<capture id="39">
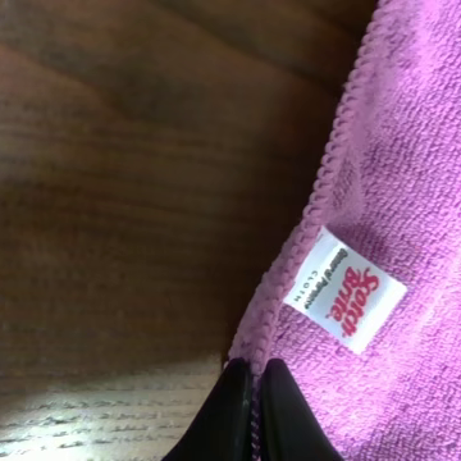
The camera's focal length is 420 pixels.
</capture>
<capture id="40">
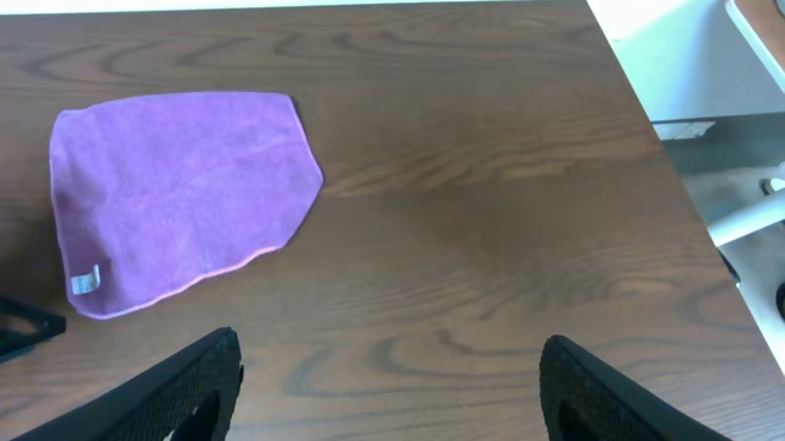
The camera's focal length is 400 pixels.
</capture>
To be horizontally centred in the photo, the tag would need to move right.
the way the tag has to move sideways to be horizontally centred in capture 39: left.
